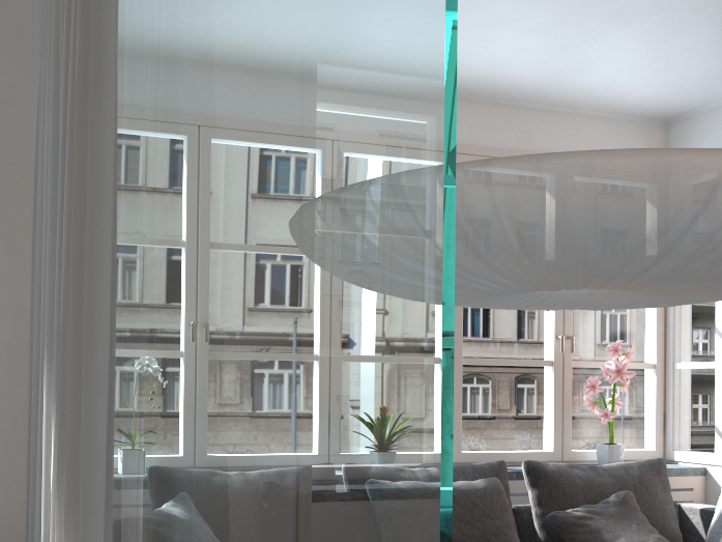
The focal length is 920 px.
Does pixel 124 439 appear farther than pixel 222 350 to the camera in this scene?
Yes

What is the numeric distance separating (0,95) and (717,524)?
351cm

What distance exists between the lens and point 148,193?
1627 millimetres

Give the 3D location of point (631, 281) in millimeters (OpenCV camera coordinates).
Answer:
(590, 26, 2062)

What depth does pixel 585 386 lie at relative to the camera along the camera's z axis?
5073 millimetres

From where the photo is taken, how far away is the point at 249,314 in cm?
99

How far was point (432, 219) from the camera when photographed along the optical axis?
1.98 ft

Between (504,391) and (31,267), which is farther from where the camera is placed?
(504,391)

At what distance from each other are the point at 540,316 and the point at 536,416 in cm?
571

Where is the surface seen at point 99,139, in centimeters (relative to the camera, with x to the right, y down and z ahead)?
(-45, -23, 160)

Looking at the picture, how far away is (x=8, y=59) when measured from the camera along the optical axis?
10.7 feet

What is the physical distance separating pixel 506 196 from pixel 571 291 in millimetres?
815

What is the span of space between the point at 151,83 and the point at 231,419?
81 centimetres

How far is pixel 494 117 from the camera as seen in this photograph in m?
5.15

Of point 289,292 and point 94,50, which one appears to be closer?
point 289,292

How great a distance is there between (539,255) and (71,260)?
0.93 metres

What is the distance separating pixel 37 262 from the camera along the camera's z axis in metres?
2.69

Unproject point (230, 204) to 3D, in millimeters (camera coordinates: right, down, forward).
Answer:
(-154, -78, 1086)

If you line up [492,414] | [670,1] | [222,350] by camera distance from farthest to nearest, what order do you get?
[492,414] → [670,1] → [222,350]

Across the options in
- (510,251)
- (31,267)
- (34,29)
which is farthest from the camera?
(34,29)

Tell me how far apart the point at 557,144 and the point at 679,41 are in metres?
1.03

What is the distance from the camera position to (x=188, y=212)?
1308 mm

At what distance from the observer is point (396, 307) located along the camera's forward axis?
645mm
